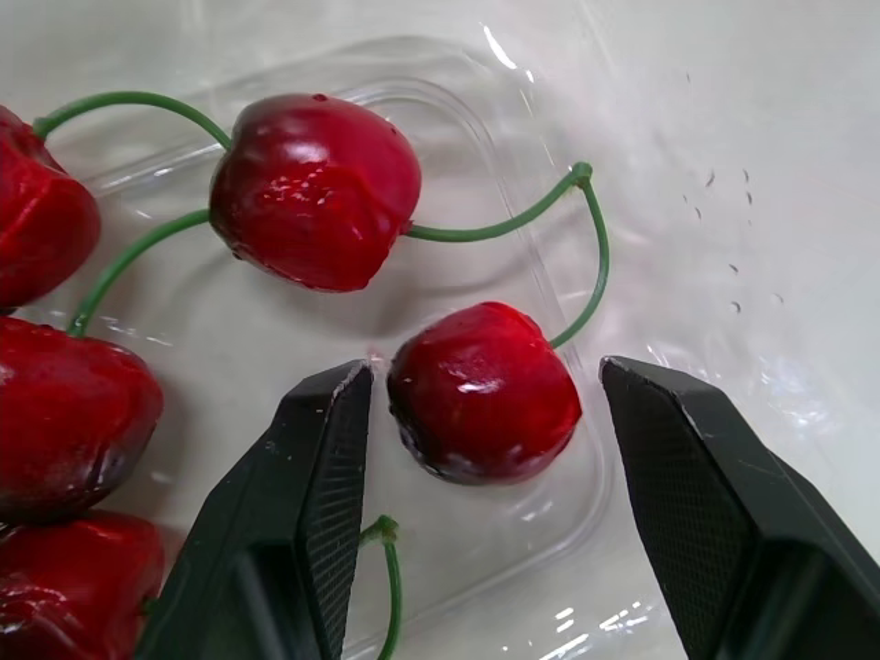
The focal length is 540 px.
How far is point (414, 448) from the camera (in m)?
0.09
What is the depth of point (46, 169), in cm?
8.1
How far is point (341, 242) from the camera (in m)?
0.08
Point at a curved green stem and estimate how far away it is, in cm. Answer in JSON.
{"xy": [382, 530], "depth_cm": 10.1}
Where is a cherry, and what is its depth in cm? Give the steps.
Location: (481, 391)
Endpoints: (433, 325), (529, 476)
Span in pixels = sqrt((529 - 433)**2 + (476 - 325)**2) = 179 px
Real span ~ 3.0 cm
Distance from the camera = focal length * real span / span in pixels = 540 * 3.0 / 179 = 9.1 cm
